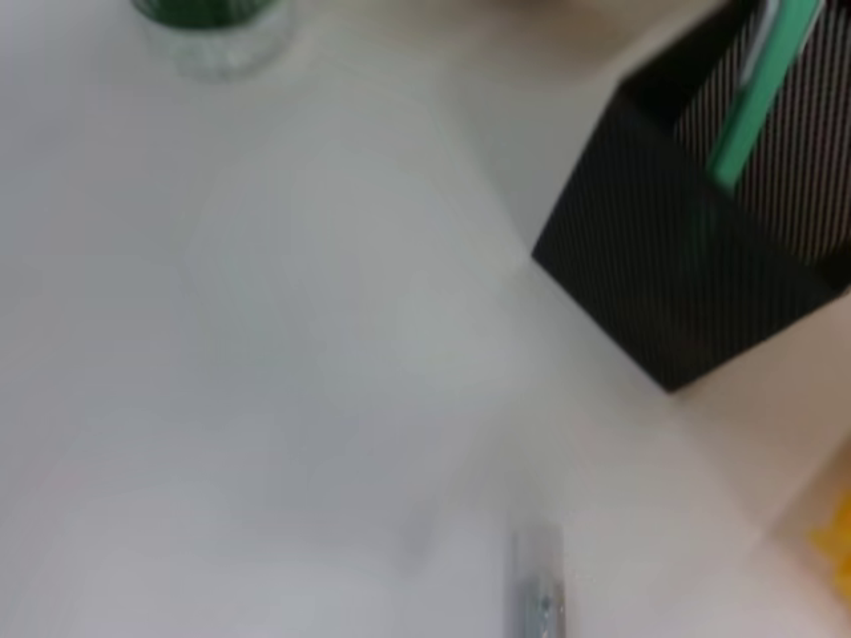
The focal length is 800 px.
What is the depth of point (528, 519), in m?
0.265
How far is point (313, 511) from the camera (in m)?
0.262
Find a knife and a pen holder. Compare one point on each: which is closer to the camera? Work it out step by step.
Knife: pixel (539, 605), depth: about 25.6 cm
Pen holder: pixel (665, 279), depth: about 22.7 cm
Depths: 22.7 < 25.6
Answer: pen holder
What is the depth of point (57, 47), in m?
0.314
